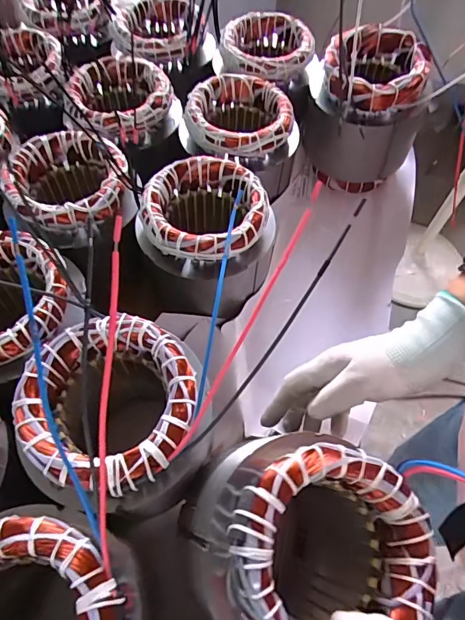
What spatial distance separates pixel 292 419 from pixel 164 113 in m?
0.393

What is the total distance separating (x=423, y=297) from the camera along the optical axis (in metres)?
1.567

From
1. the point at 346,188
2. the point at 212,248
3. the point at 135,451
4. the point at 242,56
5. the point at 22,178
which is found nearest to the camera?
the point at 135,451

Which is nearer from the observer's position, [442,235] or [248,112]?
[248,112]

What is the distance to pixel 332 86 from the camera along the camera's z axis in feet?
1.789

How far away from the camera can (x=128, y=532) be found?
1.319 feet

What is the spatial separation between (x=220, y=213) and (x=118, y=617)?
1.291ft

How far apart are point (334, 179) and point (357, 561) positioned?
1.635 feet

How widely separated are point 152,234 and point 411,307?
4.428ft

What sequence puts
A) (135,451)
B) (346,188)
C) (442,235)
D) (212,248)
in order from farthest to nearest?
(442,235) > (346,188) > (212,248) > (135,451)

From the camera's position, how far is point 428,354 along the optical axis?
1.058ft

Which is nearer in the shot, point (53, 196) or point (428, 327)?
point (428, 327)

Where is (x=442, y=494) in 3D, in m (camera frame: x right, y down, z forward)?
(0.266, 0.234, 0.543)

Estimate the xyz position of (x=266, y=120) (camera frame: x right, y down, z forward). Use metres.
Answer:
(0.045, -0.255, 0.576)

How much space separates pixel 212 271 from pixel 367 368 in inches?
7.52

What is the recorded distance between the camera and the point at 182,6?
635mm

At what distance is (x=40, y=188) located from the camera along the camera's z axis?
19.59 inches

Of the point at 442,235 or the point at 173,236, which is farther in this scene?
the point at 442,235

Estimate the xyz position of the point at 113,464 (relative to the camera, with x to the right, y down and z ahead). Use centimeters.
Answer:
(-8.3, 10.8, 29.9)

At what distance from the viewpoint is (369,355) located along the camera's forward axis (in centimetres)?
33.7

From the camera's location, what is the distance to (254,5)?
68.18 inches

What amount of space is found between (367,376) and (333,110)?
1.304 ft

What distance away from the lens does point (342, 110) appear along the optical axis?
0.558 metres
